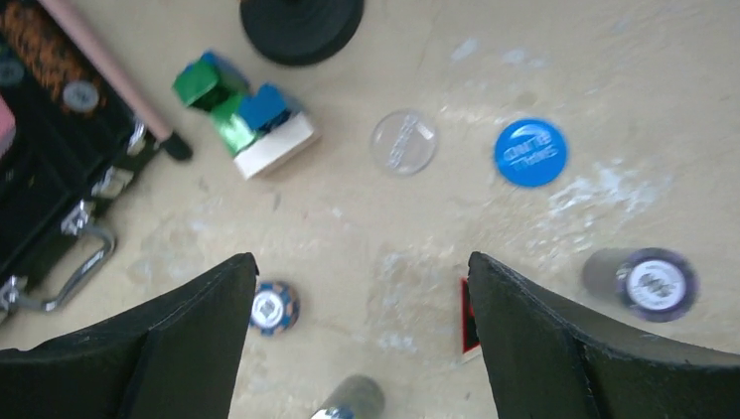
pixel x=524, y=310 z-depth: 10 cm.
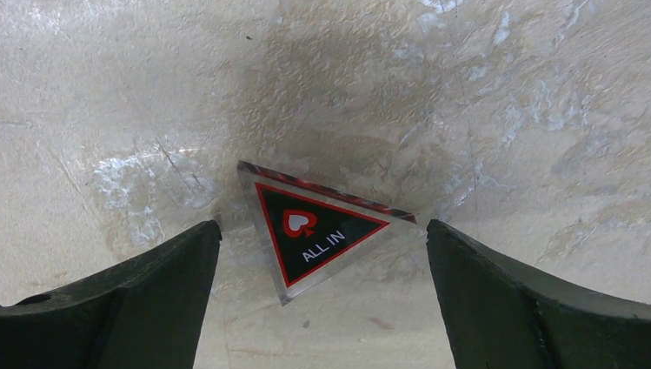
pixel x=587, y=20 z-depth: 12 cm.
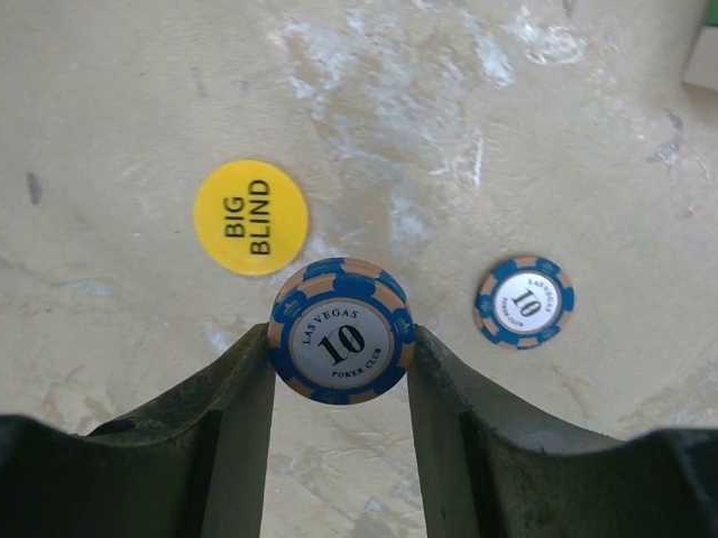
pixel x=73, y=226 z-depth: 22 cm.
